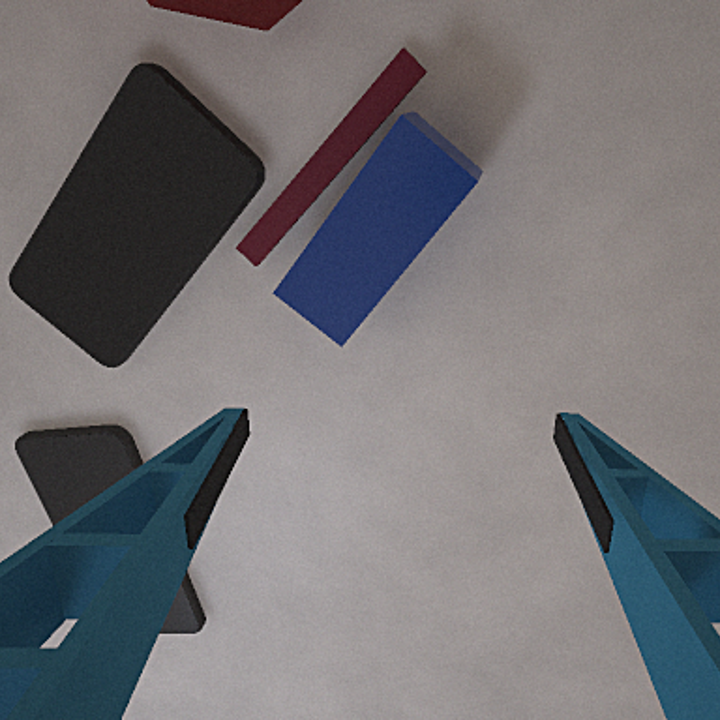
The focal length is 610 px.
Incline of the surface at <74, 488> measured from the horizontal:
0 degrees
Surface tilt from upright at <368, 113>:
90 degrees
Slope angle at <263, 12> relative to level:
90 degrees
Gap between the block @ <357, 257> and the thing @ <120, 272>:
3 cm
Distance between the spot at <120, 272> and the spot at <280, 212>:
9 cm
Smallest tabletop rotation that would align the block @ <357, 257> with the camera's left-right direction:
54 degrees
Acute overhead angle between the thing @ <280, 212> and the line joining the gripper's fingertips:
47 degrees
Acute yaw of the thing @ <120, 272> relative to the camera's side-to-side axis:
49 degrees
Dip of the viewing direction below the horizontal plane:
62 degrees
